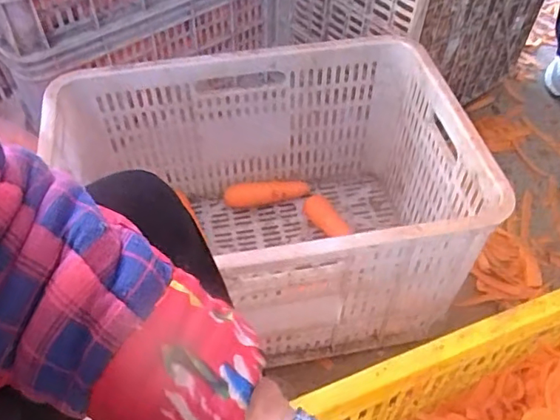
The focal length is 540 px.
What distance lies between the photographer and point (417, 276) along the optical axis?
0.652 meters

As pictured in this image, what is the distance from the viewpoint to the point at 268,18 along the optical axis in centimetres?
104.6

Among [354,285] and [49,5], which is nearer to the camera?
[354,285]

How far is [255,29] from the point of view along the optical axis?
1053 mm

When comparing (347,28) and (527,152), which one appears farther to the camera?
(527,152)

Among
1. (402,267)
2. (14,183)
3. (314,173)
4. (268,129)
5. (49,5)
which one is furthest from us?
(314,173)

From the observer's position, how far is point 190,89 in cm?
78.9

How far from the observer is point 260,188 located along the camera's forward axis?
0.943 metres

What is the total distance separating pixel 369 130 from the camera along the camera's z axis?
3.034ft

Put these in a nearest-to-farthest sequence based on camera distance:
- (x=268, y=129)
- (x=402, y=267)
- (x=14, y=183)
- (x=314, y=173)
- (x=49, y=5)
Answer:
(x=14, y=183) → (x=402, y=267) → (x=49, y=5) → (x=268, y=129) → (x=314, y=173)

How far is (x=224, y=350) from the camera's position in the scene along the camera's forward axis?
0.277 metres

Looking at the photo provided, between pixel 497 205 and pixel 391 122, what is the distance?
1.072ft

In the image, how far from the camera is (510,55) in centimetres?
113.8

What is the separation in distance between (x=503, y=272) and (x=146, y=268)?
730mm

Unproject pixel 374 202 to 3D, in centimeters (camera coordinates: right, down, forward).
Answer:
(16.8, -1.2, 95.8)

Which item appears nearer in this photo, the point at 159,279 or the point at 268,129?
the point at 159,279

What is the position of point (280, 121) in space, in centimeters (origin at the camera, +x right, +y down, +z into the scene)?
(0.1, -14.1, 86.4)

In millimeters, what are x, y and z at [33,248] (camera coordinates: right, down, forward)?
(-123, 19, 270)

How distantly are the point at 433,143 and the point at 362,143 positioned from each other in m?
0.213

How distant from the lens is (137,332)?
26.6 cm

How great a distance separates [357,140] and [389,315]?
351 mm

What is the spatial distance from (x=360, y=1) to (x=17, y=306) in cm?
76.4

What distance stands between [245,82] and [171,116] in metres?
0.124
